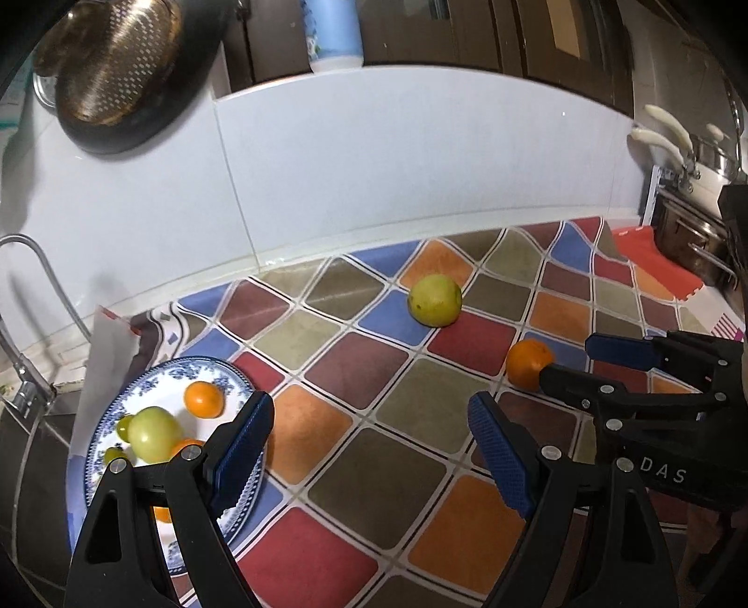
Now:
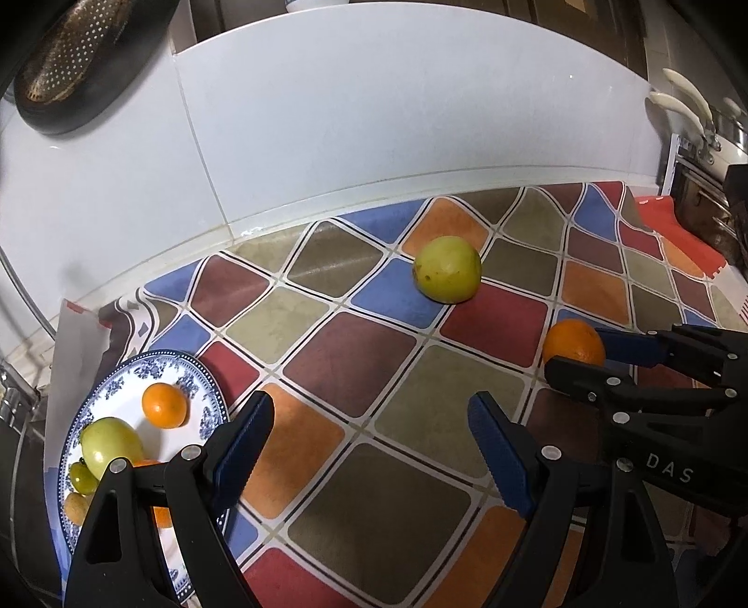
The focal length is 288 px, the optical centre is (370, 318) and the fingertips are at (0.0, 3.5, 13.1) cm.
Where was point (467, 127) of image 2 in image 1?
[458, 178]
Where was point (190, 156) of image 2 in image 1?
[225, 192]
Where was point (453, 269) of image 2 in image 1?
[438, 300]
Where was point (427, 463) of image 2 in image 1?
[414, 442]
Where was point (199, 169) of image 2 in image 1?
[233, 204]
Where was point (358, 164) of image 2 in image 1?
[366, 209]
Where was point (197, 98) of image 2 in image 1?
[233, 143]
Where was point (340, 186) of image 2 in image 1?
[351, 227]
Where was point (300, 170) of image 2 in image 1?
[319, 212]
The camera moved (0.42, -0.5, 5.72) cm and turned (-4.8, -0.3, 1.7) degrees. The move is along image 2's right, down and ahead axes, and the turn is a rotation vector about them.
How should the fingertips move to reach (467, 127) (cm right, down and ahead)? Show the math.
Same point in image 1: (458, 178)
Lens distortion: too large to triangulate
Depth by eye ~ 22.5 cm
Right of the camera ~ 9.5 cm
Down from the camera ~ -18.7 cm
Offset = (right, down, depth) - fingertips = (9.5, -18.7, 22.5) - (0.0, 3.5, 13.1) = (9.5, -22.2, 9.4) cm
Between the fingers? no
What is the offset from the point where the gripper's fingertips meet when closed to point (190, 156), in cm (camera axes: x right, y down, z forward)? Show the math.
Same point in image 1: (225, 192)
Lens distortion: too large to triangulate
Depth by eye ~ 18.7 cm
Right of the camera ~ -16.0 cm
Down from the camera ~ -14.3 cm
Offset = (right, down, depth) - fingertips = (-16.0, -14.3, 18.7) - (0.0, 3.5, 13.1) = (-16.0, -17.8, 5.6) cm
Between the fingers? no
